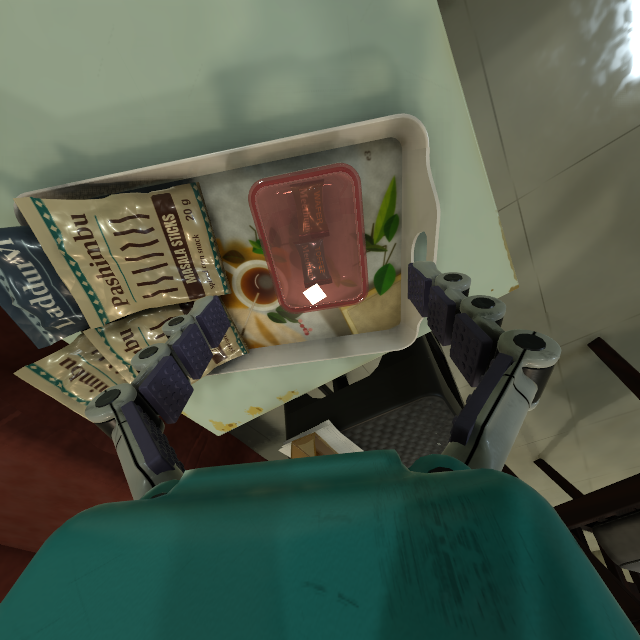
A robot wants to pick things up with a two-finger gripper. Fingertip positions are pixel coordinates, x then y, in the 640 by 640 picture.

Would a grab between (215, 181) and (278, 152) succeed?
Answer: No

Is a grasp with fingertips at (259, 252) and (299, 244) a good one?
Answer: Yes

